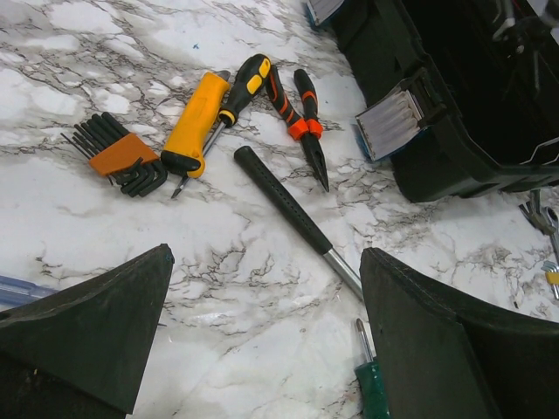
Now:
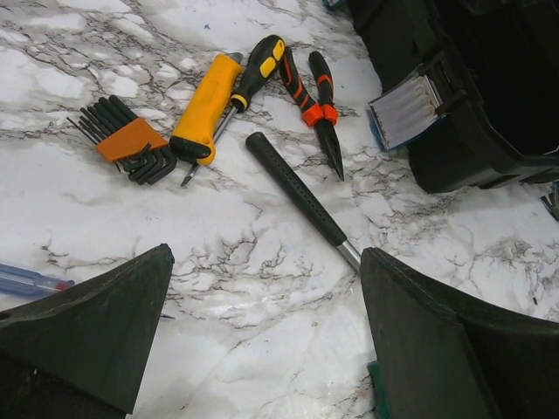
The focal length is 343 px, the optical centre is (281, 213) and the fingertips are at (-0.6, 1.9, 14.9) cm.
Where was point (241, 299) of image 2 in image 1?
[231, 307]
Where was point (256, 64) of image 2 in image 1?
[243, 81]
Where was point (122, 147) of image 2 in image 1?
[115, 161]
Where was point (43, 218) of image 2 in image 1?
[37, 230]
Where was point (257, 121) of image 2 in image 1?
[245, 136]
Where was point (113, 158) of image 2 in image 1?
[106, 172]
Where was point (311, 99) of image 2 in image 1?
[296, 114]
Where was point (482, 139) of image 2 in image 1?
[461, 150]
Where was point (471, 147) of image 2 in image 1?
[452, 158]
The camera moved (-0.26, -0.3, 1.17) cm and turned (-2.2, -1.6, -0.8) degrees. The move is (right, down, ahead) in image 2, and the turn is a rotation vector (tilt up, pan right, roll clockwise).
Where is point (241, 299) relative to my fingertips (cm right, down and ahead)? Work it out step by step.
Match in image 1: (231, 307)
Lens distortion: small
Corrected for the turn = (231, 307) rotated by (2.2, 1.6, 0.8) degrees = (240, 292)
Disparity in y = 292 - 299 = -7 px, too small to triangulate
Depth by eye: about 26.0 cm
Right of the camera = (x - centre x) * depth / focal length = (241 - 281) * 26.0 / 343 = -3.0 cm
Down from the camera = (y - centre y) * depth / focal length = (299 - 213) * 26.0 / 343 = 6.5 cm
Offset = (right, down, depth) - fingertips = (-3.0, 6.5, 26.0) - (-0.6, 1.9, 14.9) = (-2.4, 4.6, 11.1) cm
Is that point where the fingertips would close? no
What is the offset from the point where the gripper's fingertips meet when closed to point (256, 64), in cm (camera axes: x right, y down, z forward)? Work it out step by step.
Match in image 1: (243, 81)
Lens distortion: small
Corrected for the turn = (243, 81) rotated by (2.2, 1.6, 0.8) degrees = (254, 66)
Disparity in x = 254 - 256 = -2 px, too small to triangulate
Depth by eye: about 33.0 cm
Right of the camera: about -2.5 cm
Down from the camera: about -14.5 cm
Offset = (right, down, depth) - fingertips = (-2.5, -14.5, 33.0) - (-0.6, 1.9, 14.9) = (-1.9, -16.4, 18.1) cm
Is that point where the fingertips would close? no
